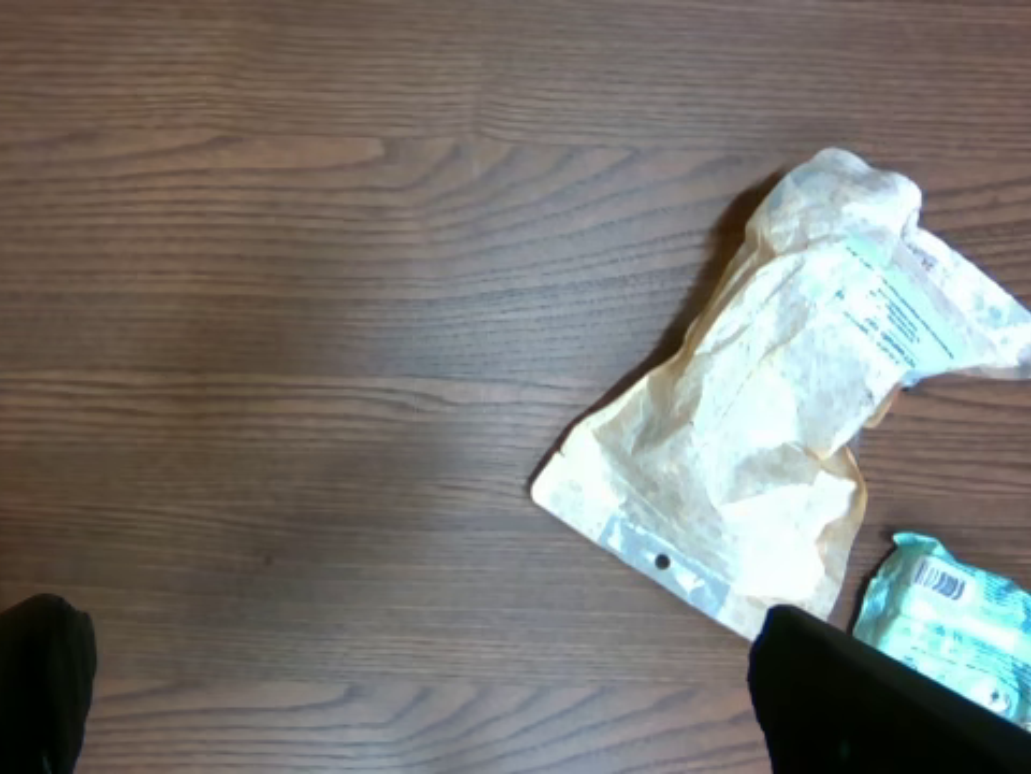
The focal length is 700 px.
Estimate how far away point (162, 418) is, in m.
0.360
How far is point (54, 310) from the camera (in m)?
0.358
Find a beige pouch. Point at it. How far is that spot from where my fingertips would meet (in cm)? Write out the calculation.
Where the fingertips would meet: pixel (407, 636), depth ≈ 9.5 cm
Beige pouch: pixel (701, 476), depth ≈ 33.1 cm
Ahead = object depth − fingertip depth = 33.1 − 9.5 = 23.6 cm
Right of the fingertips ≈ 13.7 cm
Down from the fingertips ≈ 0.8 cm
Distance = √(ahead² + right² + down²) = √(23.6² + 13.7² + 0.8²) = 27.3 cm
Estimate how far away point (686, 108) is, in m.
0.362
